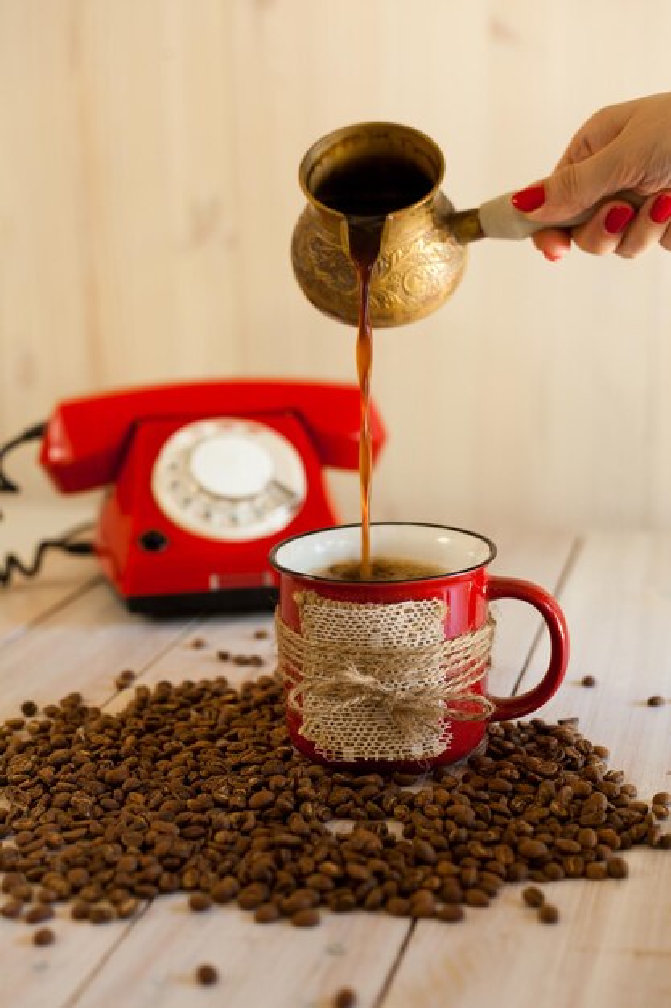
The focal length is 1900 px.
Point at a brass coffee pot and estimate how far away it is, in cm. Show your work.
Pixel: (404, 219)
Opposite edges: (304, 210), (639, 200)
Apparent span = sqrt((639 - 304)^2 + (210 - 200)^2) = 335 px
True span ≈ 16.5 cm
Depth = focal length * true span / apparent span = 1900 * 16.5 / 335 = 93.6 cm
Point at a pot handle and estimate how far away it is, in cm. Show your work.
Pixel: (517, 221)
Opposite edges: (449, 227), (646, 198)
Apparent span = sqrt((646 - 449)^2 + (227 - 198)^2) = 199 px
True span ≈ 9.9 cm
Depth = focal length * true span / apparent span = 1900 * 9.9 / 199 = 94.5 cm
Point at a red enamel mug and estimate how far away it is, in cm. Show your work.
Pixel: (399, 648)
Opposite edges: (280, 641), (567, 654)
Apparent span = sqrt((567 - 280)^2 + (654 - 641)^2) = 287 px
True span ≈ 13.0 cm
Depth = focal length * true span / apparent span = 1900 * 13.0 / 287 = 86.1 cm
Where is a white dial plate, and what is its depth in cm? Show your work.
Pixel: (229, 480)
Opposite edges: (152, 472), (306, 487)
Apparent span = sqrt((306 - 152)^2 + (487 - 472)^2) = 155 px
True span ≈ 9.3 cm
Depth = focal length * true span / apparent span = 1900 * 9.3 / 155 = 114.0 cm
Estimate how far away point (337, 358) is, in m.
1.310
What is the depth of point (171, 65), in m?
1.297
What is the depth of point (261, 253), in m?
1.309
